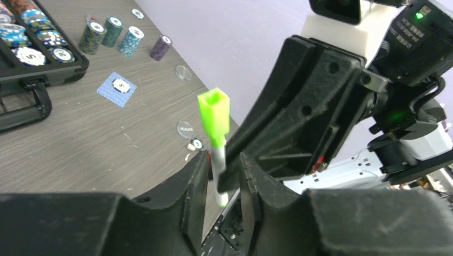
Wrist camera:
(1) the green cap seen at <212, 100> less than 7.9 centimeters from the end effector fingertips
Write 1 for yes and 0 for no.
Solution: 1
